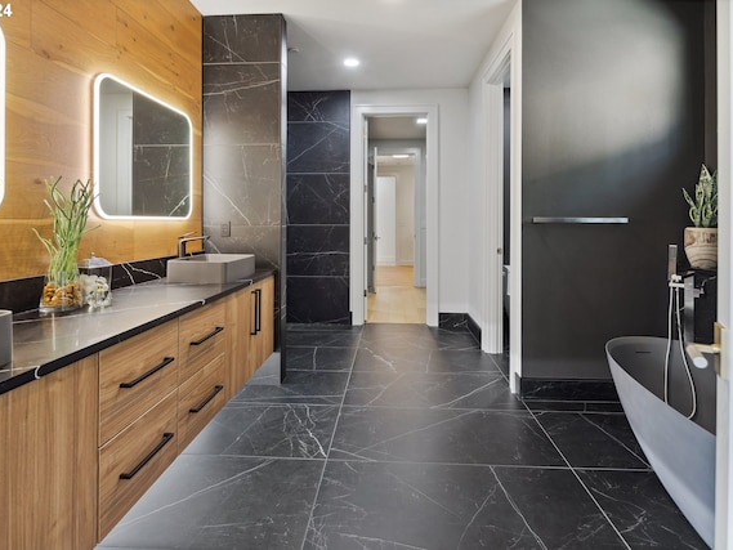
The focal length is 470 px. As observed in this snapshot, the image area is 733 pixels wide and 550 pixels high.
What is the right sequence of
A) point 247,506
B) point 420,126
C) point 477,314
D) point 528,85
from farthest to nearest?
1. point 420,126
2. point 477,314
3. point 528,85
4. point 247,506

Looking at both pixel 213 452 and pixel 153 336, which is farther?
pixel 213 452

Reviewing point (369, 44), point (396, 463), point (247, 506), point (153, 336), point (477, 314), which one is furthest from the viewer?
point (477, 314)

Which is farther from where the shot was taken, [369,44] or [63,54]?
[369,44]

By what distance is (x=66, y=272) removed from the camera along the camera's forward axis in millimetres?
1691

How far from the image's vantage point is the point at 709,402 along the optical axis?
7.08 ft

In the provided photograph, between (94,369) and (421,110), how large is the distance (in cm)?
457

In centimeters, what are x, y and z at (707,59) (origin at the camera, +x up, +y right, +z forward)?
(129, 204, 281)

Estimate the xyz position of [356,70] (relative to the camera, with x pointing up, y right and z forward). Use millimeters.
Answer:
(1925, -98, 4418)

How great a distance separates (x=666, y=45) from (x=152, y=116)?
3044mm

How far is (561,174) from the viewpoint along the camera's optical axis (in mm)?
2902

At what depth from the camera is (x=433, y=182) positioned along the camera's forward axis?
507 centimetres

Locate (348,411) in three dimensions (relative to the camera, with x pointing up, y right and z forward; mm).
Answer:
(-795, -106, 2736)

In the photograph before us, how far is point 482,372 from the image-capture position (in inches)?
138

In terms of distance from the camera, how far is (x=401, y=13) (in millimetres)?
3270

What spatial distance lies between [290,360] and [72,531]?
276cm

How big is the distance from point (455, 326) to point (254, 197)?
9.13 feet

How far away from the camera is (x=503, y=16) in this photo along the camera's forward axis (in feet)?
10.8

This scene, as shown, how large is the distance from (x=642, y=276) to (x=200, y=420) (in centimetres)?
264

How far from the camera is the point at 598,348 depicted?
295cm

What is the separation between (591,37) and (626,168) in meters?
0.82

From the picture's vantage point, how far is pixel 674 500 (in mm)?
1793

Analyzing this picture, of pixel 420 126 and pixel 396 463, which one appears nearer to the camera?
pixel 396 463
